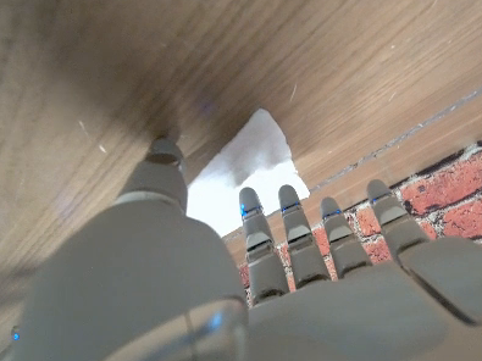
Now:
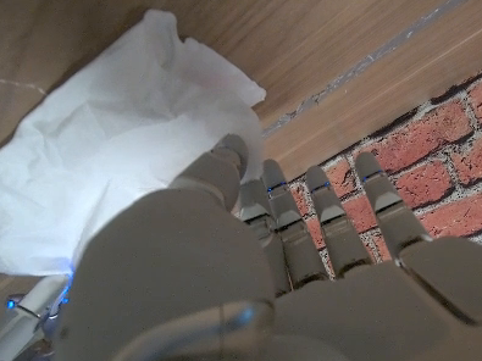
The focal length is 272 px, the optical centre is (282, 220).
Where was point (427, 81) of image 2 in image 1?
[475, 129]
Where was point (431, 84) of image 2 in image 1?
[478, 131]
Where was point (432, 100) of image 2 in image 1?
[479, 143]
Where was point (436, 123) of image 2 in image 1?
out of view
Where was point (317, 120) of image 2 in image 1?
[373, 166]
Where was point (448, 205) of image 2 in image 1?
out of view
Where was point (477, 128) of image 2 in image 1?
out of view
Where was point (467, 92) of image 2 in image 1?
out of view
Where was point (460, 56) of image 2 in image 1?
out of view
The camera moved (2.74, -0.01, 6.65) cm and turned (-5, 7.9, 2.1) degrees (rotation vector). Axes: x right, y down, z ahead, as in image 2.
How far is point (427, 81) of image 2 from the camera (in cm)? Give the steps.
In image 1: (475, 129)
Lens distortion: small, but non-square pixels can throw off triangulation
Estimated depth: about 33.6 cm
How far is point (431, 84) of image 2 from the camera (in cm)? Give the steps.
In image 1: (478, 131)
Lens distortion: small, but non-square pixels can throw off triangulation
Estimated depth: about 36.1 cm
